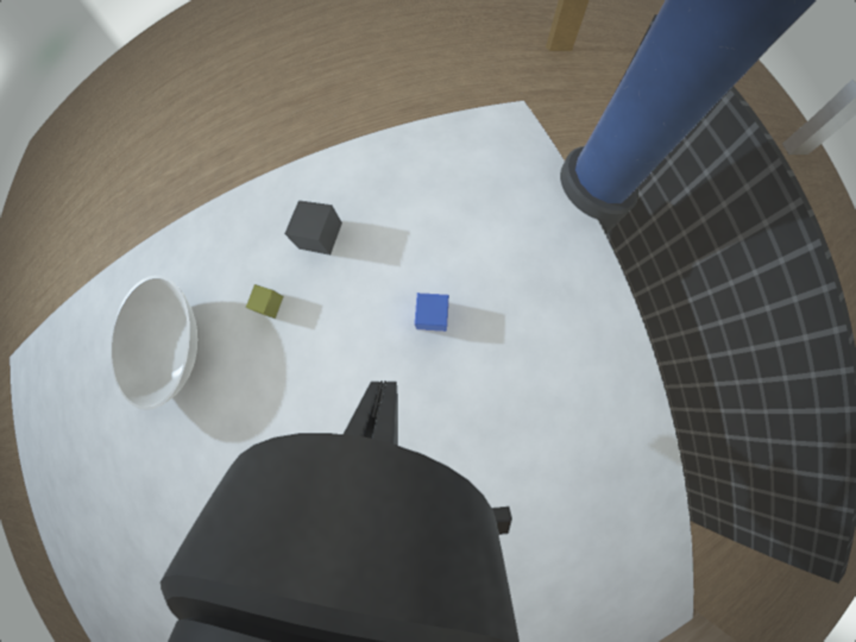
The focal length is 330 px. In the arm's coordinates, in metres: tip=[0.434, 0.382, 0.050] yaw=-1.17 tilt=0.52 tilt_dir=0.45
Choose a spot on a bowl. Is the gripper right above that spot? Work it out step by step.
Bowl: pixel (153, 342)
Going straight down, the gripper lands at: (406, 388)
Error right in the image ~ -0.295 m
Error up in the image ~ 0.040 m
Image right, in the arm's axes = (cos(yaw), sin(yaw)) = (cos(-1.17), sin(-1.17)) = (0.390, -0.921)
Image up, in the arm's axes = (-sin(yaw), cos(yaw)) = (0.921, 0.390)
Move = error right * image right + error up * image up = -0.295 * (0.390, -0.921) + 0.040 * (0.921, 0.390) = (-0.078, 0.287) m
Goal = tip + move = (0.434, 0.382) + (-0.078, 0.287) = (0.356, 0.669) m
Length of the move = sqrt((-0.078)**2 + 0.287**2) = 0.297 m
Lined up (within 0.02 m)? 0.297 >= 0.02, so no
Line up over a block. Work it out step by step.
Block: pixel (314, 227)
Going straight down, the gripper lands at: (406, 388)
Error right in the image ~ -0.078 m
Error up in the image ~ 0.137 m
Image right, in the arm's axes = (cos(yaw), sin(yaw)) = (cos(-1.17), sin(-1.17)) = (0.390, -0.921)
Image up, in the arm's axes = (-sin(yaw), cos(yaw)) = (0.921, 0.390)
Move = error right * image right + error up * image up = -0.078 * (0.390, -0.921) + 0.137 * (0.921, 0.390) = (0.096, 0.125) m
Goal = tip + move = (0.434, 0.382) + (0.096, 0.125) = (0.530, 0.507) m
Length of the move = sqrt(0.096**2 + 0.125**2) = 0.158 m
Already lined up (within 0.02 m)? 0.158 >= 0.02, so no
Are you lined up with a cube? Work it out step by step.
Cube: pixel (432, 312)
Going straight down, the gripper lands at: (406, 388)
Error right in the image ~ 0.023 m
Error up in the image ~ 0.060 m
Image right, in the arm's axes = (cos(yaw), sin(yaw)) = (cos(-1.17), sin(-1.17)) = (0.390, -0.921)
Image up, in the arm's axes = (-sin(yaw), cos(yaw)) = (0.921, 0.390)
Move = error right * image right + error up * image up = 0.023 * (0.390, -0.921) + 0.060 * (0.921, 0.390) = (0.064, 0.002) m
Goal = tip + move = (0.434, 0.382) + (0.064, 0.002) = (0.498, 0.384) m
Length of the move = sqrt(0.064**2 + 0.002**2) = 0.064 m
Lined up (within 0.02 m)? 0.064 >= 0.02, so no
